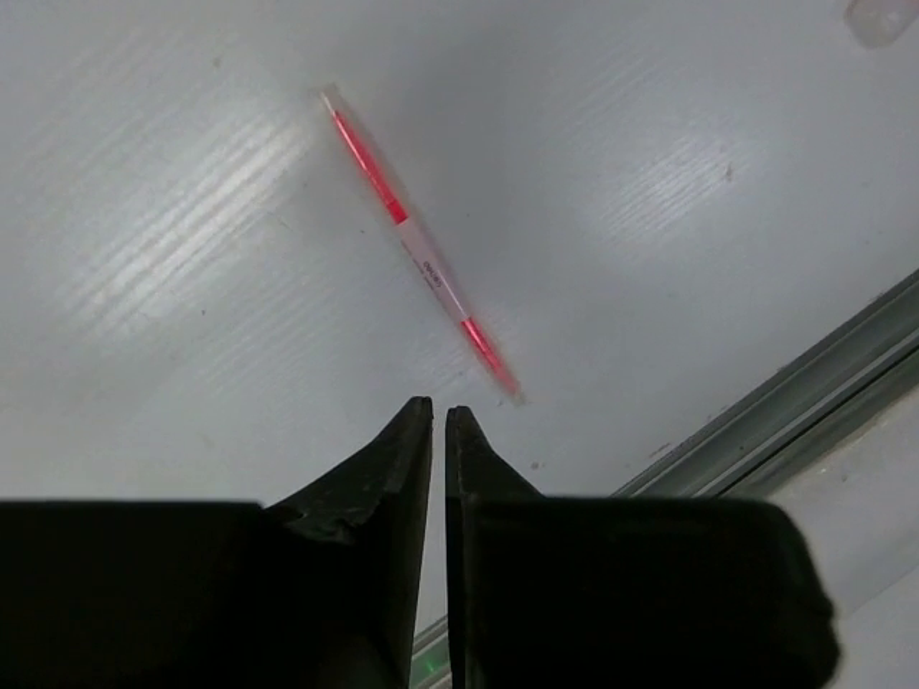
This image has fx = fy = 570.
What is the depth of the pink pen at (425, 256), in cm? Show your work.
Real span ≈ 14.9 cm
Edges: (322, 92), (514, 398)
Apparent span = √((514 - 322)² + (398 - 92)²) = 361 px
Distance from the camera = focal length × real span / apparent span = 570 × 14.9 / 361 = 23.5 cm
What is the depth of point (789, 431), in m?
0.31
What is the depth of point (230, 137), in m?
0.20
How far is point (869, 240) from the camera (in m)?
0.27
